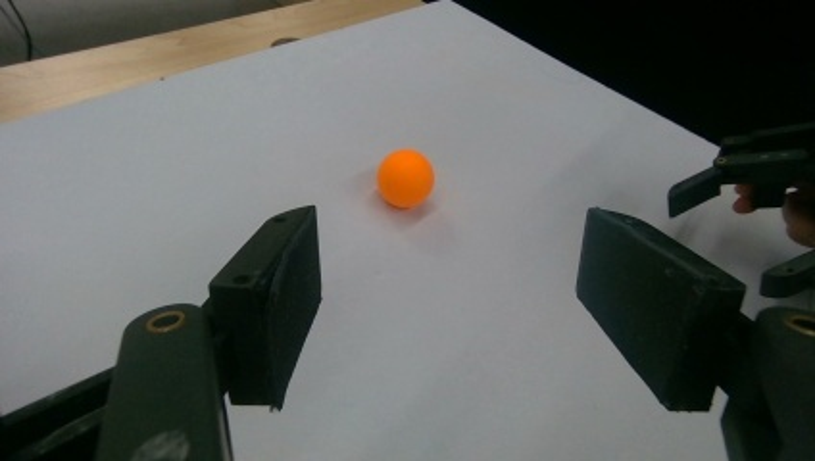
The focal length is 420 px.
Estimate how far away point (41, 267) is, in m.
0.223
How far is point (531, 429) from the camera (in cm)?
21.9
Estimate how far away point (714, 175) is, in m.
0.297
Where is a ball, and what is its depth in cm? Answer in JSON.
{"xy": [404, 177], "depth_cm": 27.9}
